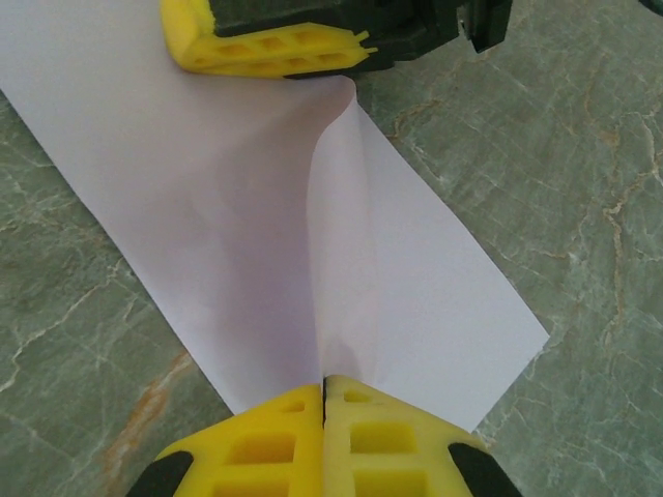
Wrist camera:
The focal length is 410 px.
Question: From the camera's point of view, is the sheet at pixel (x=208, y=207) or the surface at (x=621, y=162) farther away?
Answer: the surface at (x=621, y=162)

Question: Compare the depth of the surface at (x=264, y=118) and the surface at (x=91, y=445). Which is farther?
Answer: the surface at (x=264, y=118)

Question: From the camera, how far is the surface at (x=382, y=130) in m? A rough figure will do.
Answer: approximately 0.15 m

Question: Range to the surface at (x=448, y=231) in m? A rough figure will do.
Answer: approximately 0.14 m

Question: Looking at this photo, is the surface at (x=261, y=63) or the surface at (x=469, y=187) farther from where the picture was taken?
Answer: the surface at (x=469, y=187)

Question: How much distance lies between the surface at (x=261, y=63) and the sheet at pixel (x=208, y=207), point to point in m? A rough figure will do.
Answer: approximately 0.05 m

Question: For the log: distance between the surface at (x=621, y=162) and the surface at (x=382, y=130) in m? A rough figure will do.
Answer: approximately 0.12 m

